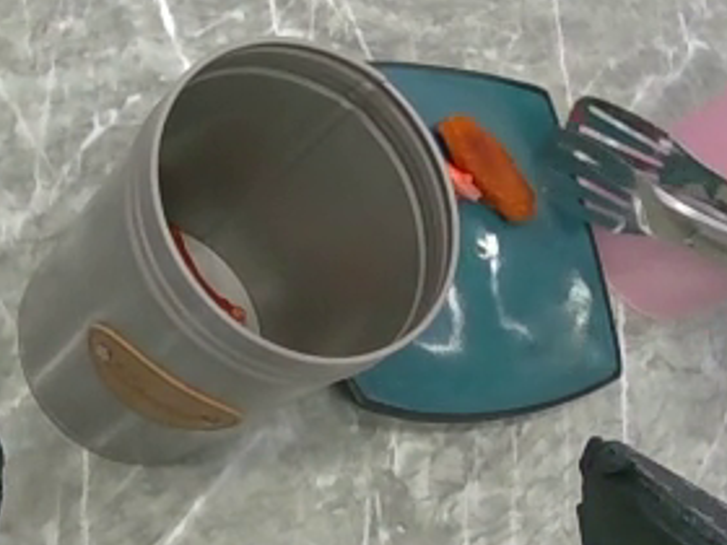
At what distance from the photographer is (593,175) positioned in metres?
0.50

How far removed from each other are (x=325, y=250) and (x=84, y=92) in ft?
0.48

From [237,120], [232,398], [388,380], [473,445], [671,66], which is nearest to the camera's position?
[232,398]

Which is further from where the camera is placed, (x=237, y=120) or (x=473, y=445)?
(x=473, y=445)

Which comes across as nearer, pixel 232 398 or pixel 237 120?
pixel 232 398

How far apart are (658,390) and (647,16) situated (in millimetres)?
264

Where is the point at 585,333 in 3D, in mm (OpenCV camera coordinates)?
(115, 32, 532)

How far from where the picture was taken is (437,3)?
590mm

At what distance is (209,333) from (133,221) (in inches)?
1.51

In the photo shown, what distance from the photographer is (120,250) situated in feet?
0.97

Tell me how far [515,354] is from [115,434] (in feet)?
0.71

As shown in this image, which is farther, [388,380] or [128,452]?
[388,380]

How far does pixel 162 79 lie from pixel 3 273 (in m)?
0.13

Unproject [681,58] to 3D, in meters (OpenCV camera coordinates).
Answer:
(0.212, -0.142, 0.696)

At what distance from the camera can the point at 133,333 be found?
306 mm

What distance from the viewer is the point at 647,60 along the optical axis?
2.217ft

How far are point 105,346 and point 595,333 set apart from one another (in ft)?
0.97

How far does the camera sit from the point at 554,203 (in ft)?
1.83

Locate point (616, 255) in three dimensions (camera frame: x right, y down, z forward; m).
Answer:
(0.140, -0.009, 0.573)

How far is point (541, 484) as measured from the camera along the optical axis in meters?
0.51

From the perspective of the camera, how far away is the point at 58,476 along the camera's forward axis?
15.30 inches

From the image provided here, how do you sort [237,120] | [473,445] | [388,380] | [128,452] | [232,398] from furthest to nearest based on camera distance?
[473,445] > [388,380] > [128,452] > [237,120] > [232,398]

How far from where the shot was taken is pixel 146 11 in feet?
1.59
